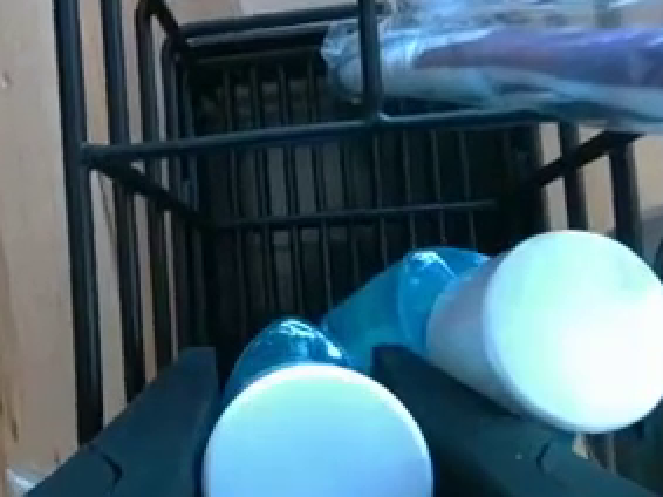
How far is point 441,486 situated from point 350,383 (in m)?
0.016

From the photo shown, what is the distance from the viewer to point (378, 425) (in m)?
0.072

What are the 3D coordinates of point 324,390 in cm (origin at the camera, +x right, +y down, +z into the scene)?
(-0.1, 1.3, 7.2)

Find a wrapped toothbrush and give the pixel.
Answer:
[638,52]

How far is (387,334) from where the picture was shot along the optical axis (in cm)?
11.1

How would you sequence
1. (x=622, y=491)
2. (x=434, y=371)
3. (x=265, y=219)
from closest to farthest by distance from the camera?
1. (x=622, y=491)
2. (x=434, y=371)
3. (x=265, y=219)

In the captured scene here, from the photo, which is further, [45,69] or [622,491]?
[45,69]

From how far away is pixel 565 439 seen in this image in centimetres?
8.1

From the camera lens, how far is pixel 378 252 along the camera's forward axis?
0.572 ft

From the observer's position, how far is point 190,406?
82mm

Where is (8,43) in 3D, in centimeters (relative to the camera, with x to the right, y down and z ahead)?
(-8.3, -5.3, 18.4)

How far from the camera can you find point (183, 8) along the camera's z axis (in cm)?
18.6

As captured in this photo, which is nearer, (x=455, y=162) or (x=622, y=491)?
(x=622, y=491)

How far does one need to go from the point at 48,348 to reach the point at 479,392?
12.5 centimetres

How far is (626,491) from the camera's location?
7.0 centimetres

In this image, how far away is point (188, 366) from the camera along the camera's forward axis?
0.095m
